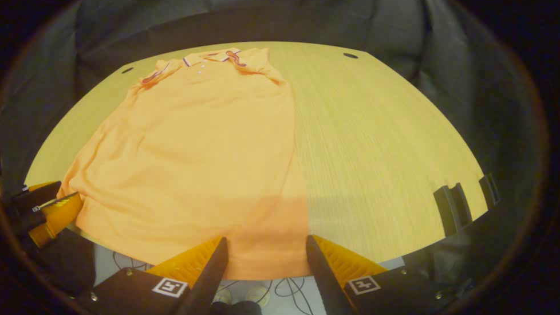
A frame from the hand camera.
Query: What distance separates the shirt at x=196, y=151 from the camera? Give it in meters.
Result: Looks like 0.192 m.
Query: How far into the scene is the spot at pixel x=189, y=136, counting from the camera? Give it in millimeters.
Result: I'd say 207 mm.
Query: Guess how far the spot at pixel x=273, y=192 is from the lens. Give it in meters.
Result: About 0.168 m from the camera.
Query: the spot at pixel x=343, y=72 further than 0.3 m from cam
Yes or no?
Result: yes
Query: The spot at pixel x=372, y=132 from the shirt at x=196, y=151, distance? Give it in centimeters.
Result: 23.5 cm or so.
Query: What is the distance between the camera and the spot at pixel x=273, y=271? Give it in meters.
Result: Estimated at 0.120 m.
